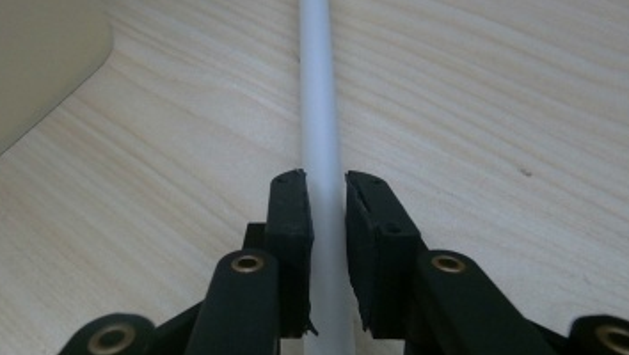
### Let me know the depth of the rod at <318, 98>.
1) 8.1 cm
2) 13.1 cm
3) 3.1 cm
4) 5.0 cm
2) 13.1 cm

### Let me know the depth of pixel <48, 7>.
1) 20.3 cm
2) 13.1 cm
2) 13.1 cm

### Let me know the depth of pixel <377, 16>.
1) 25.5 cm
2) 36.5 cm
3) 17.8 cm
3) 17.8 cm

### Let me know the depth of pixel <349, 61>.
1) 16.5 cm
2) 10.6 cm
1) 16.5 cm

